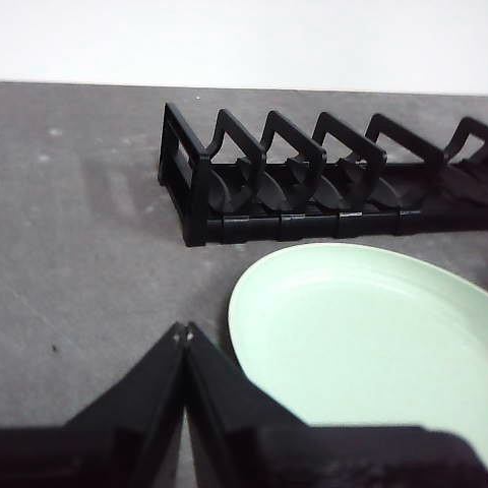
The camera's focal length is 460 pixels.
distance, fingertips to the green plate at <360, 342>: 7.9 inches.
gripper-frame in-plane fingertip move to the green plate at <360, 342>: Right: 4.4 inches and down: 3.5 inches.
